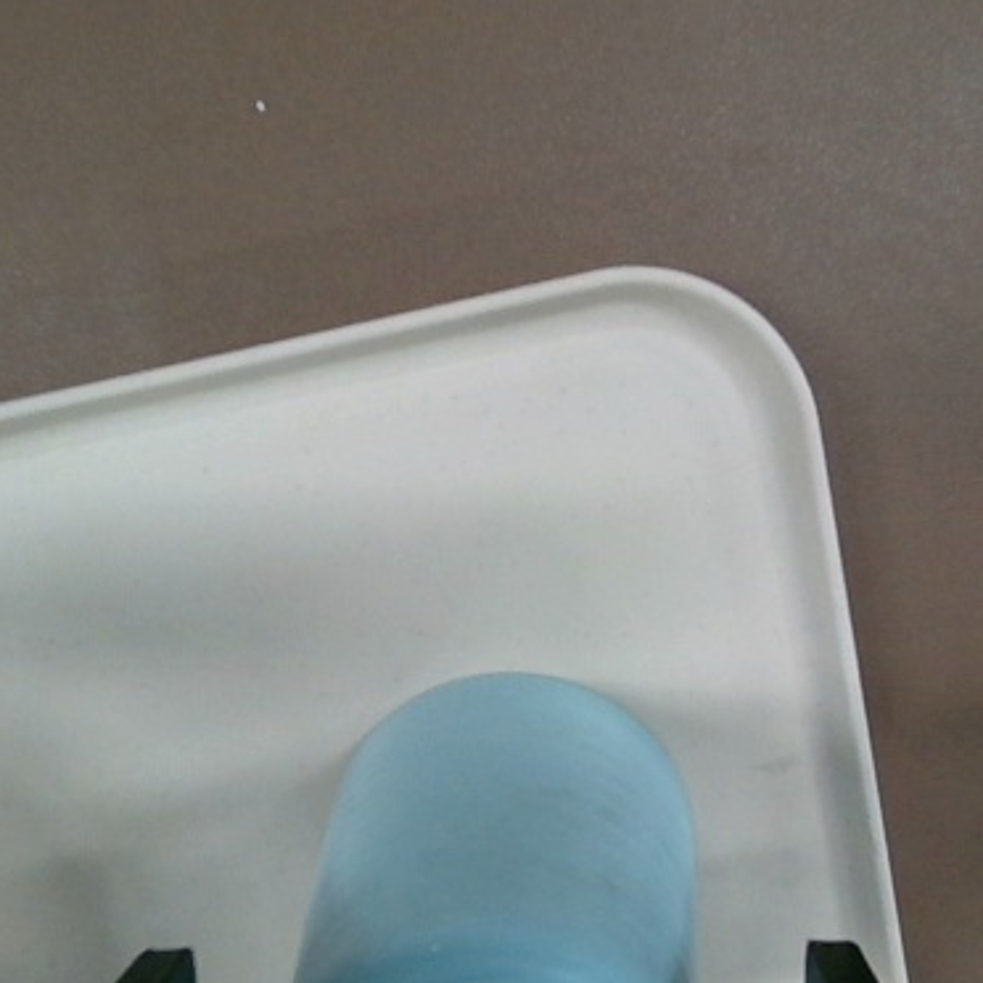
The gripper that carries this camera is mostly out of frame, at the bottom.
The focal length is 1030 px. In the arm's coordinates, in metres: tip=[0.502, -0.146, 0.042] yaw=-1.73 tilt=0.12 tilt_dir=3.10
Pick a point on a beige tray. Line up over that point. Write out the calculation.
Beige tray: pixel (508, 484)
Where the gripper would land: (506, 964)
Offset right in the image ≈ 0.000 m
Offset up in the image ≈ 0.071 m
Image right, in the arm's axes = (cos(yaw), sin(yaw)) = (cos(-1.73), sin(-1.73)) = (-0.159, -0.987)
Image up, in the arm's axes = (-sin(yaw), cos(yaw)) = (0.987, -0.159)
Move = offset right × image right + offset up × image up = 0.000 × (-0.159, -0.987) + 0.071 × (0.987, -0.159) = (0.070, -0.011) m
New position = tip + move = (0.502, -0.146) + (0.070, -0.011) = (0.572, -0.157) m
Distance to move = √(0.070² + (-0.011)²) = 0.071 m
Lined up to begin with (within 0.02 m)? 0.071 ≥ 0.02, so no
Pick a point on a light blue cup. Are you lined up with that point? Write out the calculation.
Light blue cup: pixel (492, 947)
Where the gripper would land: (506, 964)
Offset right in the image ≈ 0.000 m
Offset up in the image ≈ 0.023 m
Image right, in the arm's axes = (cos(yaw), sin(yaw)) = (cos(-1.73), sin(-1.73)) = (-0.159, -0.987)
Image up, in the arm's axes = (-sin(yaw), cos(yaw)) = (0.987, -0.159)
Move = offset right × image right + offset up × image up = 0.000 × (-0.159, -0.987) + 0.023 × (0.987, -0.159) = (0.023, -0.004) m
New position = tip + move = (0.502, -0.146) + (0.023, -0.004) = (0.525, -0.150) m
Distance to move = √(0.023² + (-0.004)²) = 0.023 m
Lined up (within 0.02 m)? 0.023 ≥ 0.02, so no
